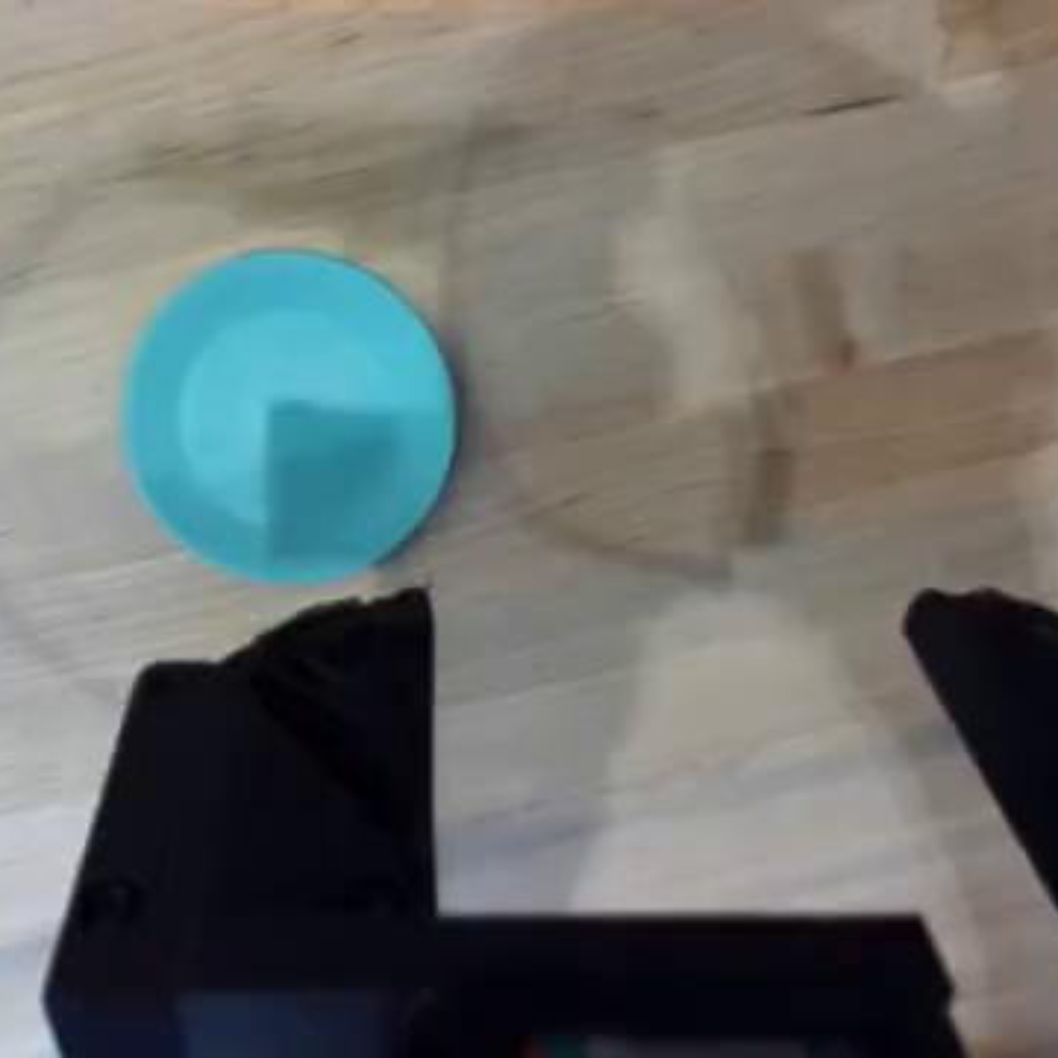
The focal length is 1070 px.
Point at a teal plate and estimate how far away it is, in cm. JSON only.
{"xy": [292, 409], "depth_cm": 37.3}
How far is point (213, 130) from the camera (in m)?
0.358
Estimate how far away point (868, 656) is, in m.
0.415
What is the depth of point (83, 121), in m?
0.354
